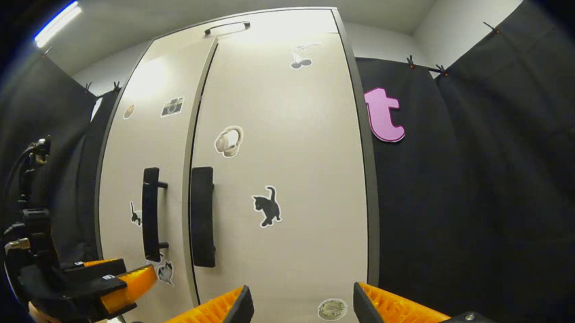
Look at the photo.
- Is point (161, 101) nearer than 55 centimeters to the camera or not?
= Yep
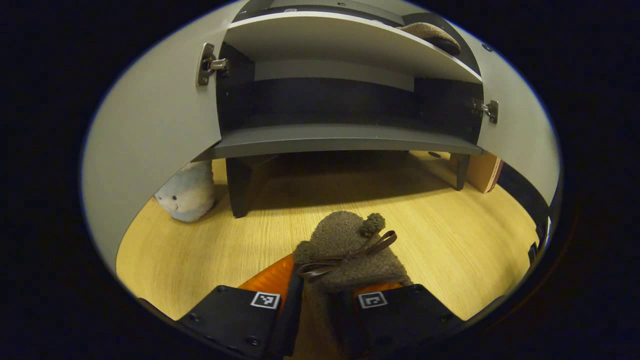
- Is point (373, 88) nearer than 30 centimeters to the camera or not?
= Nope
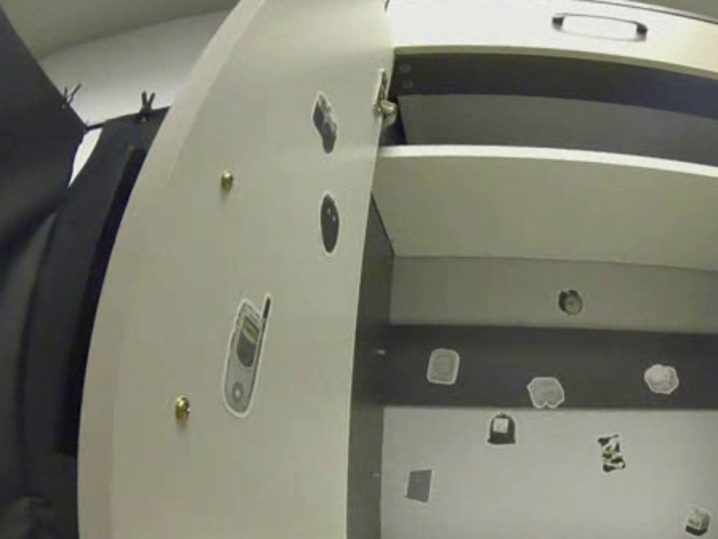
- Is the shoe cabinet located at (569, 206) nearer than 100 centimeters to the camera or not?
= Yep
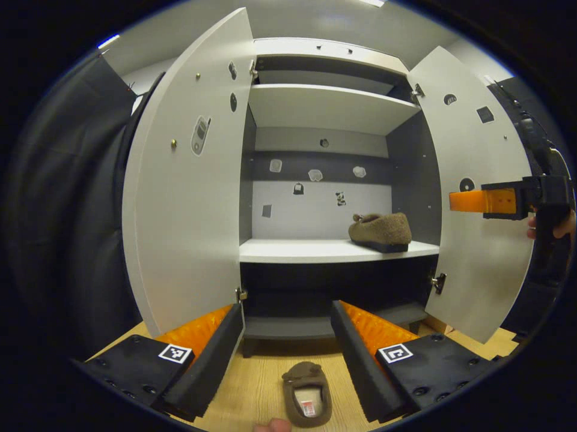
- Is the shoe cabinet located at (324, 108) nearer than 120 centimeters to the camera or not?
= Yep
